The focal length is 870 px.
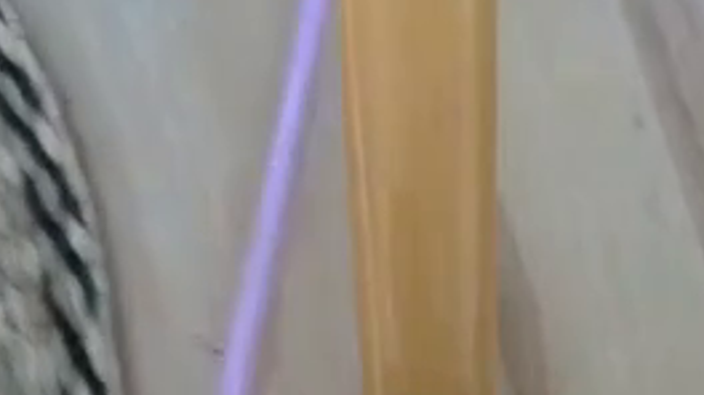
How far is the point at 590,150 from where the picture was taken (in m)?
0.188

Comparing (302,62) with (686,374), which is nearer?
(686,374)

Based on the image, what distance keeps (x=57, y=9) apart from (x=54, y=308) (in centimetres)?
7.0

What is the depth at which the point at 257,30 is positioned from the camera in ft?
0.650

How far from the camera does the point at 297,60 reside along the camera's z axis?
0.643 feet

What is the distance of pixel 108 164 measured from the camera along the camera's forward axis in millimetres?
191

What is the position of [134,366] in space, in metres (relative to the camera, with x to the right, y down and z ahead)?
(-0.046, 0.036, 0.178)

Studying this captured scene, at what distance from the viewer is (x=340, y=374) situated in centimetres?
17.6

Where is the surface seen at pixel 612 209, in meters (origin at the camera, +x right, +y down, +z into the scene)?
(0.055, 0.003, 0.184)

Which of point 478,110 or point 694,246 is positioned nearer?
point 478,110

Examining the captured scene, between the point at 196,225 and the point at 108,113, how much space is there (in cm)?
3.3

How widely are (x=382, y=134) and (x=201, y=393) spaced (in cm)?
9.9

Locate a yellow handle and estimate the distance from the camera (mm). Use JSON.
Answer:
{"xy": [417, 153], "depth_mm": 96}

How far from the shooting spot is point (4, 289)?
17.9cm

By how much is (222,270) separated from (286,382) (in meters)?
0.028

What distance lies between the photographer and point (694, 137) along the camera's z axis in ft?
0.616

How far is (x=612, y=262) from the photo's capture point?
18.1cm
